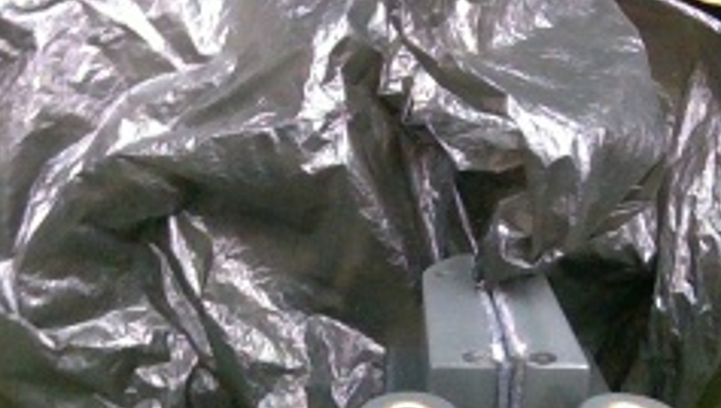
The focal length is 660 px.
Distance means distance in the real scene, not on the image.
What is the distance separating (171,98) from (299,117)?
0.026 m

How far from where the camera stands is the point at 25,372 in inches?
4.50

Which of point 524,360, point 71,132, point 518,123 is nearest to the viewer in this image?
point 524,360

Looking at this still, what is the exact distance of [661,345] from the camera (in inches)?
5.48

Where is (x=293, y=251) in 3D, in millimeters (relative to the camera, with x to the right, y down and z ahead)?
(-12, 9, 123)

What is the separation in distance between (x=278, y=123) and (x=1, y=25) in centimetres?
6.2

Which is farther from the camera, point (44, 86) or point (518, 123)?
point (44, 86)

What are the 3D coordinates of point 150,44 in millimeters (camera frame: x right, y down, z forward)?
(-41, -31, 138)

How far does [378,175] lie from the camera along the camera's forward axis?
0.384 feet

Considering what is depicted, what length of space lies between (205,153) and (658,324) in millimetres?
100

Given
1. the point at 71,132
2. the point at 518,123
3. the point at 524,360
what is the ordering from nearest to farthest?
1. the point at 524,360
2. the point at 518,123
3. the point at 71,132

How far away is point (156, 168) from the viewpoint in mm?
115

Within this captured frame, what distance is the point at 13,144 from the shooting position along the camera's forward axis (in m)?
0.124

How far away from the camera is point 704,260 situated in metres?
0.140

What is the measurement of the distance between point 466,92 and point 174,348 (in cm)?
6.7

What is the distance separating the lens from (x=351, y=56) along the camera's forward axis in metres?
0.125

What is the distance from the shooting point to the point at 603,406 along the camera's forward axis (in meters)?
0.071

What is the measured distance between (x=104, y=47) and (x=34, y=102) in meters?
0.018

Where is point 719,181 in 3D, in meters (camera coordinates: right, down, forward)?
(0.084, -0.006, 0.148)

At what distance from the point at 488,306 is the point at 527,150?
0.024 metres

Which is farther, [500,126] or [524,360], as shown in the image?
[500,126]

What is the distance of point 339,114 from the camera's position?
11.8 centimetres

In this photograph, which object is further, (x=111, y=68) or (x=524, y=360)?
(x=111, y=68)
